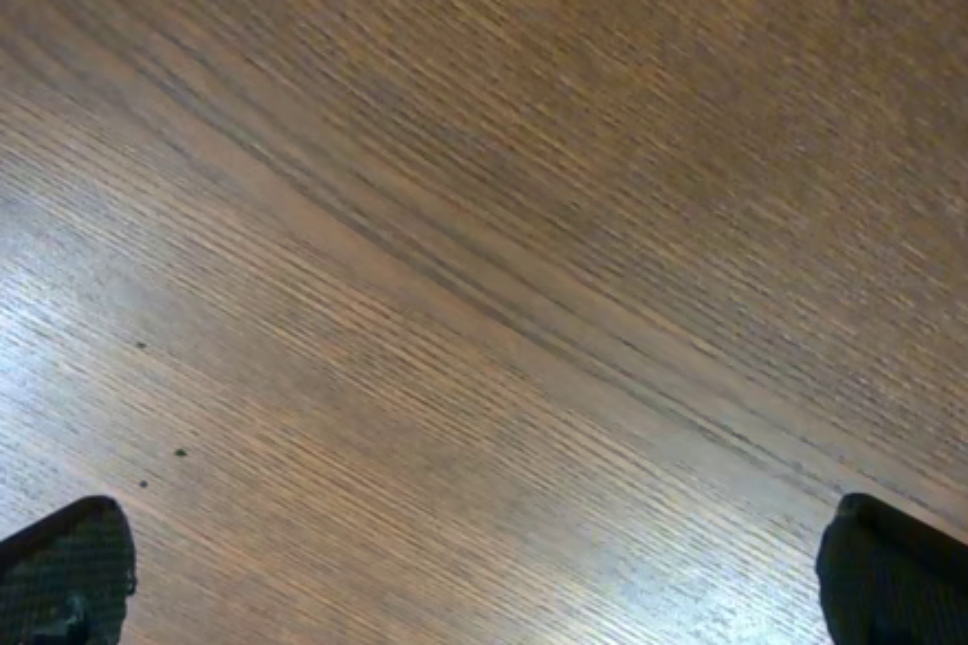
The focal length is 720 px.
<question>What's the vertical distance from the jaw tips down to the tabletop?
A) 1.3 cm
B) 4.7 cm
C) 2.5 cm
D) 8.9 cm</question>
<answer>D</answer>
